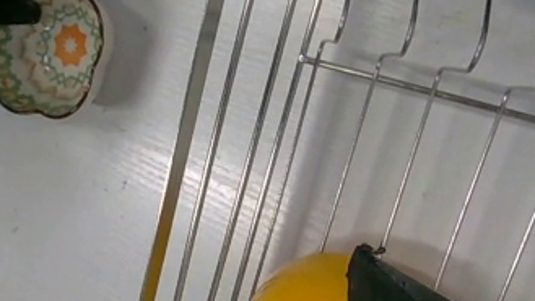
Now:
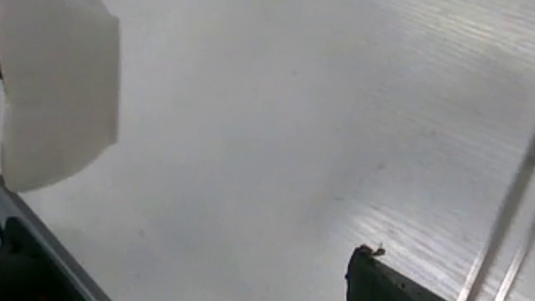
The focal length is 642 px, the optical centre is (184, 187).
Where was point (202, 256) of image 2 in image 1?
out of view
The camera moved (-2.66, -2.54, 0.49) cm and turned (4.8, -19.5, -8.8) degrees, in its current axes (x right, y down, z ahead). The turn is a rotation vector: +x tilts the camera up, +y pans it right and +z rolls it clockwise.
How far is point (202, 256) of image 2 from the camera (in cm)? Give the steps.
In image 1: out of view, so can't triangulate
Depth by eye ≈ 54.8 cm
